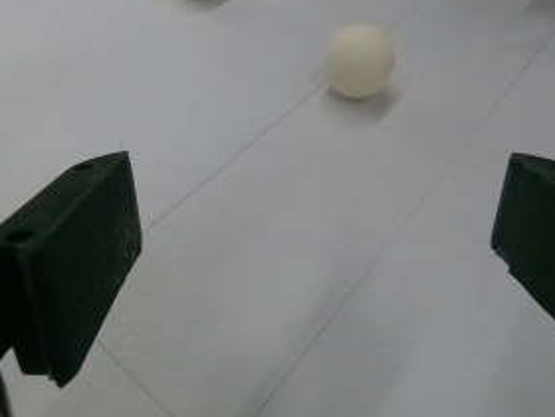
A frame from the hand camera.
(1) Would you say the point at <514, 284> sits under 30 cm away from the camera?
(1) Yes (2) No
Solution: 1
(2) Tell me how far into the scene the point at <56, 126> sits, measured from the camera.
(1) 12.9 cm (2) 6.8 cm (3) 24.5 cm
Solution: 3
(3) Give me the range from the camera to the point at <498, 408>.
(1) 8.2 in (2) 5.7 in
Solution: 2
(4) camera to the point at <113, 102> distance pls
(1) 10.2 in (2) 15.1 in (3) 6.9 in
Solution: 1
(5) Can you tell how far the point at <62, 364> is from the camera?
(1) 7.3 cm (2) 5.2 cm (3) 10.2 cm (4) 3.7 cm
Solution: 1
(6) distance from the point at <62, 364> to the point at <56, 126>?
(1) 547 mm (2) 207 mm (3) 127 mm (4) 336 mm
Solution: 2
